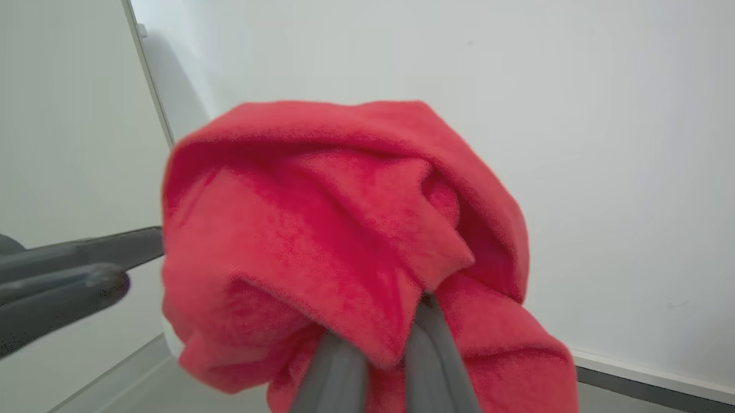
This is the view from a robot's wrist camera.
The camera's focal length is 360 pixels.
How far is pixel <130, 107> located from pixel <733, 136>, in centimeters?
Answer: Somewhere around 97.7 centimeters.
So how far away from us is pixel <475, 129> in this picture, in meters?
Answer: Depth: 0.579 meters.
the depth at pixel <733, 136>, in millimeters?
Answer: Looks like 394 millimeters.
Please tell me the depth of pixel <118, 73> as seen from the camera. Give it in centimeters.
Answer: Somewhere near 72.6 centimeters.
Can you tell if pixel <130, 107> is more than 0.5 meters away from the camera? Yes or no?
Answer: Yes
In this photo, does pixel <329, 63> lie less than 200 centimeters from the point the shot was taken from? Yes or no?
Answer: Yes
